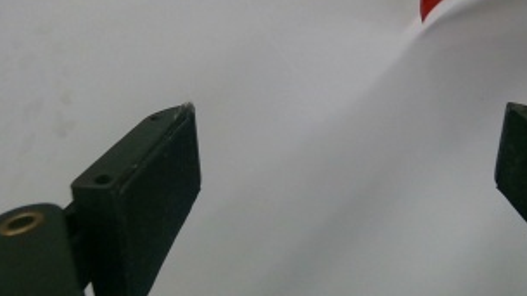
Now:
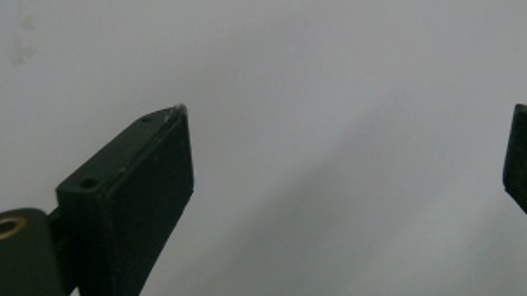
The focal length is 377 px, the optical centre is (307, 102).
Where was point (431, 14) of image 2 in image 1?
[410, 69]
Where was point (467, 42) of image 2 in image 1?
[442, 94]
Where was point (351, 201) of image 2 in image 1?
[346, 244]
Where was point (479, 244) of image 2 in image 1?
[452, 277]
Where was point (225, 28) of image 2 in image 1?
[233, 93]
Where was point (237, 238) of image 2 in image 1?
[254, 280]
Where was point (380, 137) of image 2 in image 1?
[369, 186]
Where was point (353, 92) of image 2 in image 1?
[344, 146]
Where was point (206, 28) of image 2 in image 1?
[217, 94]
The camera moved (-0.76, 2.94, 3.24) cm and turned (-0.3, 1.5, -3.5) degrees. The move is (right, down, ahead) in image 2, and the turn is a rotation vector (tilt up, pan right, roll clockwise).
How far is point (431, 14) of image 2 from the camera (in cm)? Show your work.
Match in image 1: (410, 69)
Lens distortion: small
With the camera's turn undone = (410, 69) rotated by (0.3, -1.5, 3.5) degrees = (401, 73)
Shift in y = 73 - 14 = 59 px
Pixels from centre = 73 - 102 = -29 px
Depth = (focal length * move down - pixels from centre * move ahead) / shift = (377 * 2.94 - (-29) * 3.24) / 59 = (1108.38 - (-93.96)) / 59 = 1202.34 / 59 = 20.4 cm
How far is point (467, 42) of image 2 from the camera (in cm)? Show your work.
Match in image 1: (442, 94)
Lens distortion: small
With the camera's turn undone = (442, 94) rotated by (0.3, -1.5, 3.5) degrees = (431, 100)
Shift in y = 100 - 42 = 58 px
Pixels from centre = 100 - 102 = -2 px
Depth = (focal length * move down - pixels from centre * move ahead) / shift = (377 * 2.94 - (-2) * 3.24) / 58 = (1108.38 - (-6.48)) / 58 = 1114.86 / 58 = 19.2 cm
